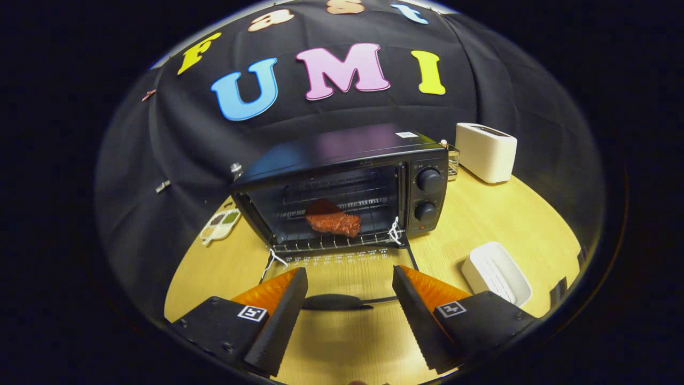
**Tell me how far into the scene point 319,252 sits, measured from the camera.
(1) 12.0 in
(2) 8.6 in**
(1)

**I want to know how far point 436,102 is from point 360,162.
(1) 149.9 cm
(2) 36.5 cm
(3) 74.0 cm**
(3)

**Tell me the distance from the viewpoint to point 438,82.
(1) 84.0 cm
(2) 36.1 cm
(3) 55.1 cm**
(3)

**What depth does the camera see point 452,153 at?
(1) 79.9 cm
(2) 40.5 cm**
(2)

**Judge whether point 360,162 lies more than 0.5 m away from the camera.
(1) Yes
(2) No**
(2)

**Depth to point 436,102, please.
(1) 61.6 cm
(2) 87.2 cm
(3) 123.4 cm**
(1)

